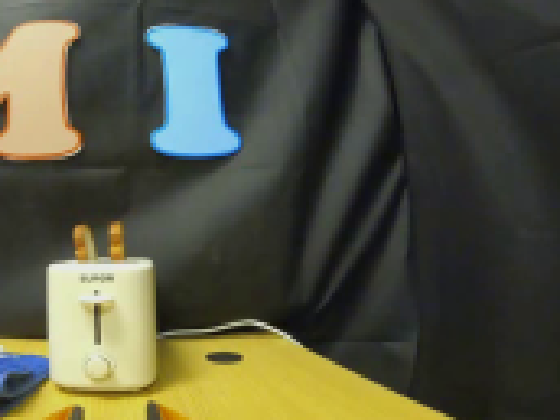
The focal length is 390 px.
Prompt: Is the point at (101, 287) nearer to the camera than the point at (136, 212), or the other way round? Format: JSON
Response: {"answer": "point at (101, 287)"}

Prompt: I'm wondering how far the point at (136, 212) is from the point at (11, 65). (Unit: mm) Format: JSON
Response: {"answer_mm": 414}

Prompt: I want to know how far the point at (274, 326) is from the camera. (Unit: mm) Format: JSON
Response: {"answer_mm": 705}

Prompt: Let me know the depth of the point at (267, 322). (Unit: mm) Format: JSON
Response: {"answer_mm": 700}

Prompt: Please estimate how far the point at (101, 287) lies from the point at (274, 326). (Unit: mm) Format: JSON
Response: {"answer_mm": 417}

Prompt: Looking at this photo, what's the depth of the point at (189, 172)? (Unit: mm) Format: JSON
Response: {"answer_mm": 679}

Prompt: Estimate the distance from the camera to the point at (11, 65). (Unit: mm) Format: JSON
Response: {"answer_mm": 540}

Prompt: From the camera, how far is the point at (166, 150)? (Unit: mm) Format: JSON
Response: {"answer_mm": 661}

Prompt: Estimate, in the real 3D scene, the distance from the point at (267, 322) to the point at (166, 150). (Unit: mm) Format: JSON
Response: {"answer_mm": 409}

